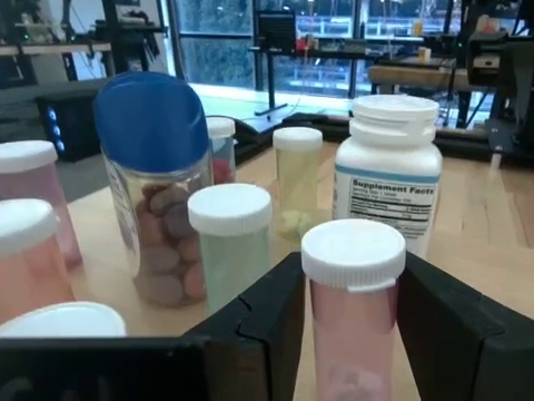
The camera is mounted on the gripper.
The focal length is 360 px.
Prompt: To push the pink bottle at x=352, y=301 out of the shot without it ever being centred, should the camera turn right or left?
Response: left

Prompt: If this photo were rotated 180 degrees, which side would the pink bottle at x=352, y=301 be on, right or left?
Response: left

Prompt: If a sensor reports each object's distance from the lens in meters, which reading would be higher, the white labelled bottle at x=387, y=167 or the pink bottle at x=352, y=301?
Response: the white labelled bottle

